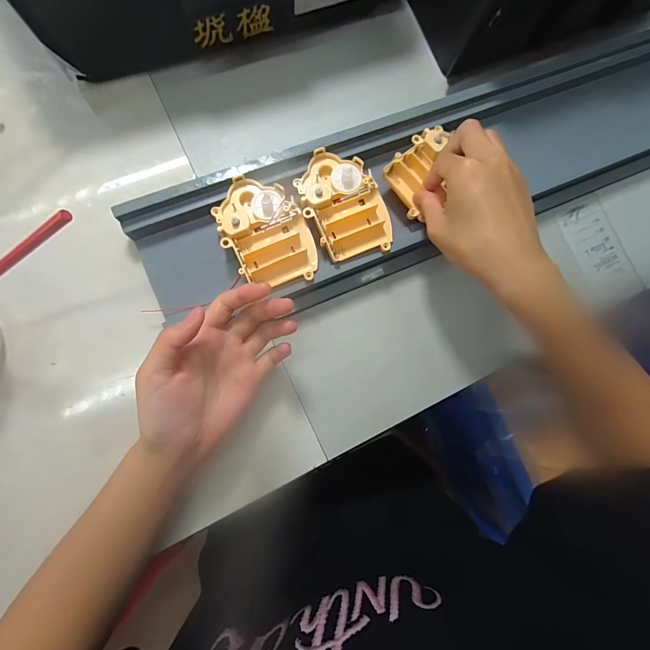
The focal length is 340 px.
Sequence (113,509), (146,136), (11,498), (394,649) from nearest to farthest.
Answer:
(113,509)
(11,498)
(146,136)
(394,649)

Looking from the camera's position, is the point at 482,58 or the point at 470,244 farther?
the point at 482,58

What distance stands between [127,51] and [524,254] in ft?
1.726

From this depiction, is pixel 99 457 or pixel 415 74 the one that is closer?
pixel 99 457

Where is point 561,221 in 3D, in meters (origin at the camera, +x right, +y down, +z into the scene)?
(0.267, -0.117, 0.385)

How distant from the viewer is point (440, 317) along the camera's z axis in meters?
0.354

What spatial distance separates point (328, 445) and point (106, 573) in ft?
0.618

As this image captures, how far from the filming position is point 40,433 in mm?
291

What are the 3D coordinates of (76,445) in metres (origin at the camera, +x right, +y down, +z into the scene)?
(-0.218, 0.106, 0.300)

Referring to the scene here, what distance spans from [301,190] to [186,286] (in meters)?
0.143

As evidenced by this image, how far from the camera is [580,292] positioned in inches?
15.06

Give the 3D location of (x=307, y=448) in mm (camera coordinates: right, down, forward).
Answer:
(-16, 116, 321)

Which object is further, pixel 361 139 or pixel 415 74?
pixel 415 74

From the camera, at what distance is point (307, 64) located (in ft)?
1.181

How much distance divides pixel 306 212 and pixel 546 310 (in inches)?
8.19

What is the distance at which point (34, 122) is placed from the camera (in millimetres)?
315

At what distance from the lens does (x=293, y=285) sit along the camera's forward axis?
0.980ft

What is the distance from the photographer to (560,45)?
1.314 feet

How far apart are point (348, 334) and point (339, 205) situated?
0.400ft

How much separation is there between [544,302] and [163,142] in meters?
0.370

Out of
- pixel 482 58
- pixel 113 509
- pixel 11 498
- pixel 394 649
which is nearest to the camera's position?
pixel 113 509

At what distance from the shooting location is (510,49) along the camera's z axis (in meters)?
0.387

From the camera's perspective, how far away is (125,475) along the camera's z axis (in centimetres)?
24.0
